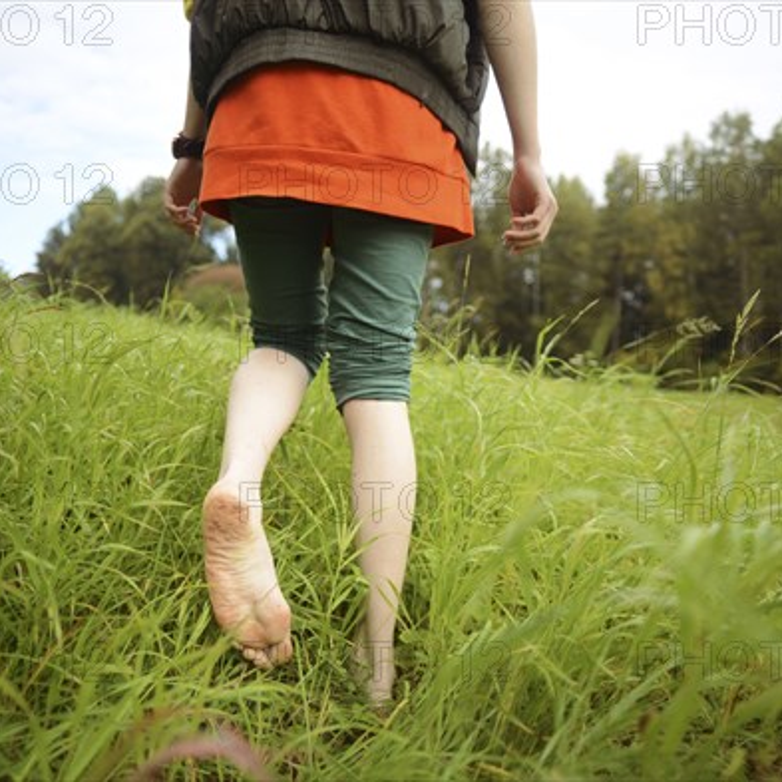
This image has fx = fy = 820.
How wide does the green leggings measure?
[A] 180mm [B] 359mm [C] 254mm
[B]
Distance of the orange skirt @ <335, 148> relative to the green leggings @ <351, 297>?
[A] 408mm [B] 203mm
[B]
